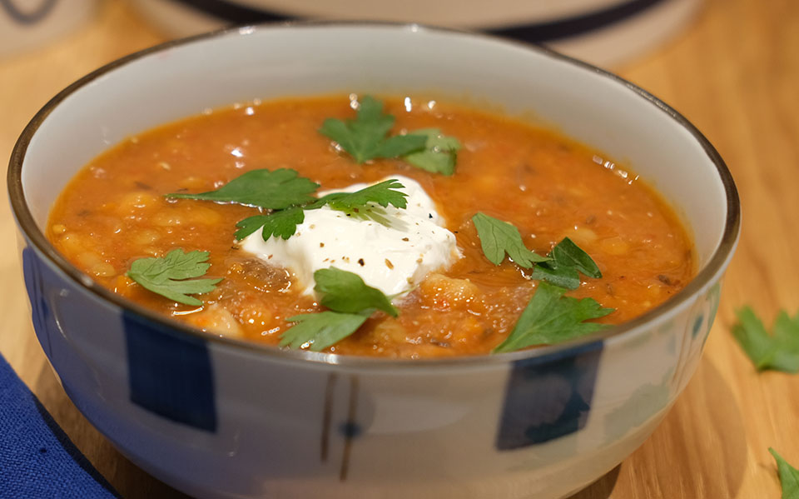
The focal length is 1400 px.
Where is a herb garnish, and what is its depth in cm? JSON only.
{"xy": [334, 201], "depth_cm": 28.8}
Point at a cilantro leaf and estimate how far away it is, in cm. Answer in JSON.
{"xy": [260, 190], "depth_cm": 30.1}
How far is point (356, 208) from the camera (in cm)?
28.9
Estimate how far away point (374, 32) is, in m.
0.34
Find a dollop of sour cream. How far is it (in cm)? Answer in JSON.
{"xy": [364, 243], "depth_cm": 27.9}
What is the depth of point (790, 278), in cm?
34.9
